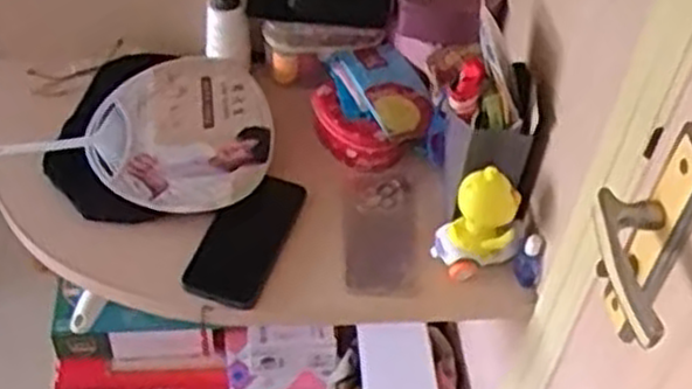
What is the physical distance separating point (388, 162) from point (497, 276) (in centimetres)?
17.5

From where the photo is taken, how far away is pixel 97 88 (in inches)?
39.51

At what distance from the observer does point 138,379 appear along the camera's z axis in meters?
1.285

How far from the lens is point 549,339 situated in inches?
34.11

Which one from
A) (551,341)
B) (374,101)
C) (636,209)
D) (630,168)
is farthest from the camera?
(374,101)

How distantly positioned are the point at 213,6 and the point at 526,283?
45.7 cm

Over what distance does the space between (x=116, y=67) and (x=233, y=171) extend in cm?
22.0

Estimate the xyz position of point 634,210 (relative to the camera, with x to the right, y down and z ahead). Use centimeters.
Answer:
(19.3, 1.0, 61.0)

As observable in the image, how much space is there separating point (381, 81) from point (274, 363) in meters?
0.448

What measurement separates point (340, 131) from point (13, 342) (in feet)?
3.372

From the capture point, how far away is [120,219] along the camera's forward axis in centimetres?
91.0

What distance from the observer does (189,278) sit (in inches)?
34.04

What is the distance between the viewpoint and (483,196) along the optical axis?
2.750 feet

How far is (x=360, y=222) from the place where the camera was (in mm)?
943

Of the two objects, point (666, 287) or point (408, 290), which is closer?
point (666, 287)

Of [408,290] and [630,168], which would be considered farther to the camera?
[408,290]

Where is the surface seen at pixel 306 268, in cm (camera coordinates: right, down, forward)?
(-4.1, 7.4, 90.0)

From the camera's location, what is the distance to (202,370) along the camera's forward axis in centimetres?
128.9

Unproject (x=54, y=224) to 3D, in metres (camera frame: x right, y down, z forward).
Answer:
(-0.303, 0.031, 0.909)

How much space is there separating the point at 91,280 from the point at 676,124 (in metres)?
0.559

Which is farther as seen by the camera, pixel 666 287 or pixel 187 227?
pixel 187 227

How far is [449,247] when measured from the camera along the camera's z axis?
2.903ft

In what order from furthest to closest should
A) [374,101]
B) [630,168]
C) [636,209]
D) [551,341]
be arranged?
[374,101] > [551,341] > [630,168] > [636,209]
